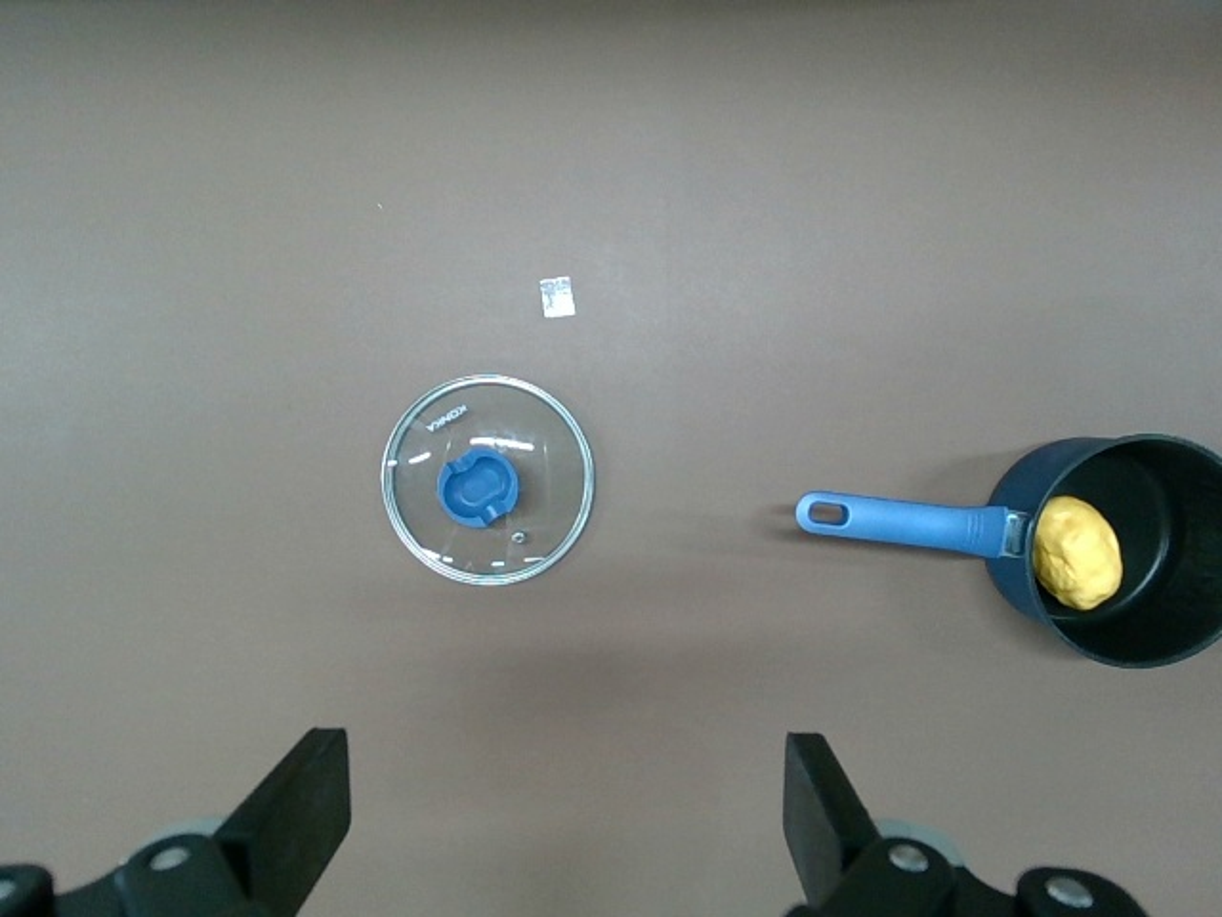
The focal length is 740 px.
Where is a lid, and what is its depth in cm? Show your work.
Position in the image: (487, 480)
Opposite edges: (413, 405), (562, 554)
Span in pixels = sqrt((562 - 413)^2 + (554 - 405)^2) = 211 px
Actual span: about 17.0 cm
Depth = focal length * actual span / span in pixels = 740 * 17.0 / 211 = 59.6 cm
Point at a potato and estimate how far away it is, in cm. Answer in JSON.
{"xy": [1079, 551], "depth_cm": 54.9}
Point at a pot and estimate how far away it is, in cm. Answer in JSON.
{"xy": [1165, 640], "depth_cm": 55.0}
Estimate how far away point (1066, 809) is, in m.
0.625
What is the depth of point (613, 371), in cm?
59.6
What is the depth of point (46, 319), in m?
0.595
